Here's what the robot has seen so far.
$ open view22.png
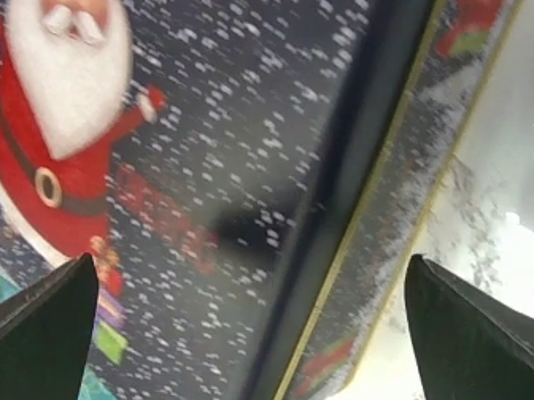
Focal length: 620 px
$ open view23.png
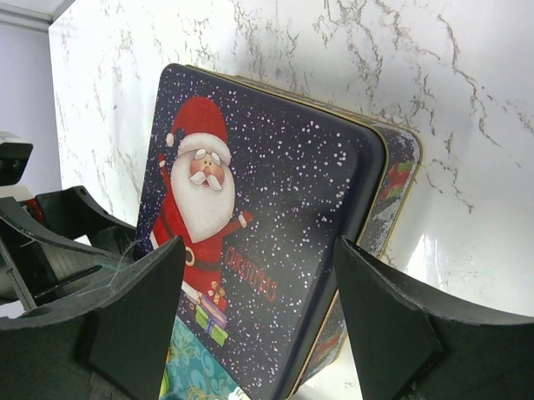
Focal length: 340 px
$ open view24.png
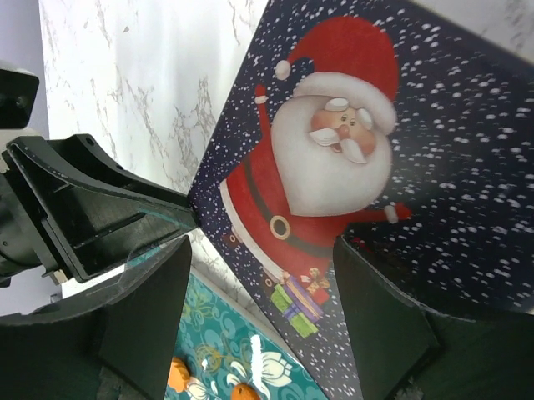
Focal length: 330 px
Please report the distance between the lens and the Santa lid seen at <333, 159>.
Approx. 0.142 meters.
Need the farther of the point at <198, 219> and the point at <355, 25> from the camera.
The point at <198, 219>.
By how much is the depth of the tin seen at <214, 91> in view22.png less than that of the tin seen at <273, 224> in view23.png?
0.029 meters.
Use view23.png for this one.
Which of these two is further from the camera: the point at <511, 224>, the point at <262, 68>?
The point at <262, 68>.
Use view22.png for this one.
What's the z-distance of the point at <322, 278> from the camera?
Approx. 0.147 meters.
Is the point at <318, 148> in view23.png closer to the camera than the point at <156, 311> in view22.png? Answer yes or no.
Yes.
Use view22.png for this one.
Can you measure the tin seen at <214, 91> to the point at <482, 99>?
Approx. 0.073 meters.
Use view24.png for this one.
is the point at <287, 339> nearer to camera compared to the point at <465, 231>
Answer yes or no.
No.
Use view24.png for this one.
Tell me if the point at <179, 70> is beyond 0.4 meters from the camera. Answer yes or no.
No.
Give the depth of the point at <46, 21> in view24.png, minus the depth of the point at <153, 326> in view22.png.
0.334 meters.
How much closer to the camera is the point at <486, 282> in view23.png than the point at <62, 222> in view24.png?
0.042 meters.
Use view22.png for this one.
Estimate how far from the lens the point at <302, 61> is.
Approx. 0.123 meters.
